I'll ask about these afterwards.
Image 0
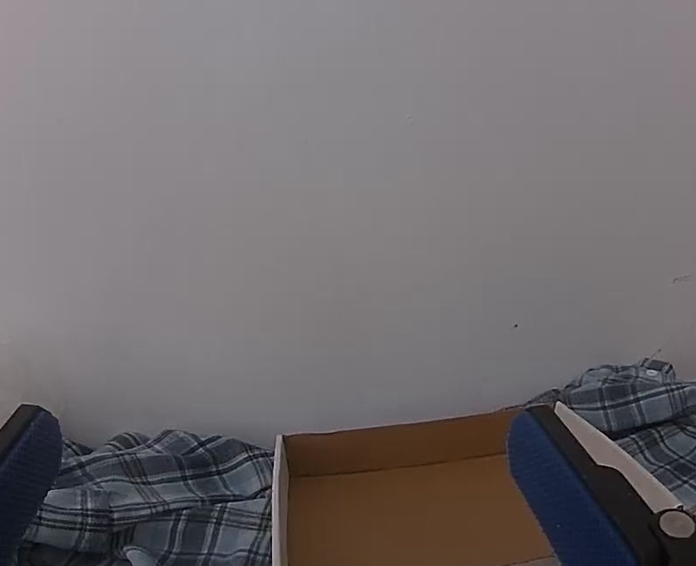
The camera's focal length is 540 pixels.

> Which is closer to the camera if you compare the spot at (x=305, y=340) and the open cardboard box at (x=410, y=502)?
The open cardboard box at (x=410, y=502)
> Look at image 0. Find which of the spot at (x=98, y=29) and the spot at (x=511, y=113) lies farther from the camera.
The spot at (x=511, y=113)
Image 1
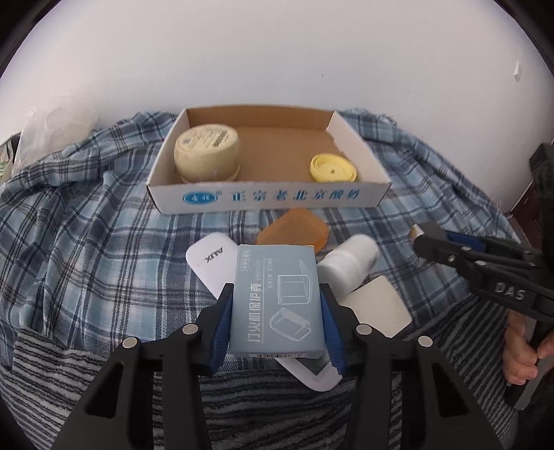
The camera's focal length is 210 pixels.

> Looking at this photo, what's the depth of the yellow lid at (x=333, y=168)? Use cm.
25.3 cm
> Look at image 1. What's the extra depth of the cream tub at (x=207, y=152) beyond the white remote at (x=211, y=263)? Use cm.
2.7 cm
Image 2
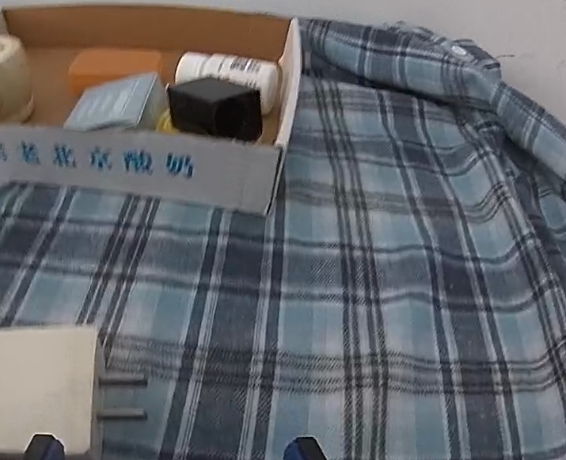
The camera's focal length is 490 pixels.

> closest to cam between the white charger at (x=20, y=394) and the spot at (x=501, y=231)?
The white charger at (x=20, y=394)
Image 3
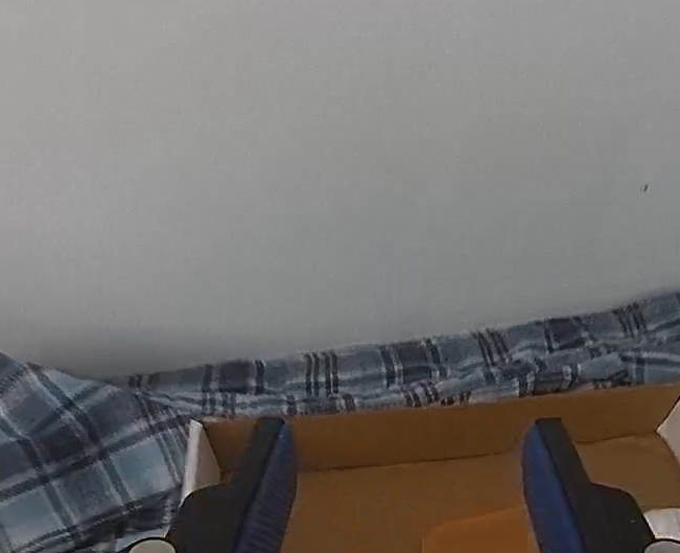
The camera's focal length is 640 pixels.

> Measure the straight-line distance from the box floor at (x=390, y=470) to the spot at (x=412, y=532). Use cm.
3.3 cm
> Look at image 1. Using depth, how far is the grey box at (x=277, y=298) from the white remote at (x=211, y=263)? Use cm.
6.8 cm
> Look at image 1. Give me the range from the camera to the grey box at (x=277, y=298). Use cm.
10.5 cm
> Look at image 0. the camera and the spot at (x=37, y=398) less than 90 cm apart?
Yes
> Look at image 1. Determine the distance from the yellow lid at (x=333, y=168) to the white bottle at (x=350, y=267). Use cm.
15.5 cm
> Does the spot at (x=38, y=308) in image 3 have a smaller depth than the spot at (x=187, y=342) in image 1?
No
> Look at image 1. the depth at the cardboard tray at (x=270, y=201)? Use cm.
19.4 cm
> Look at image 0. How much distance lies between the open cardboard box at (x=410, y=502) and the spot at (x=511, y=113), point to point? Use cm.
38.8 cm
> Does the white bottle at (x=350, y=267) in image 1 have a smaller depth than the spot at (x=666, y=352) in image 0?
Yes
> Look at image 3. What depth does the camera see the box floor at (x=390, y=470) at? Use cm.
28.7 cm
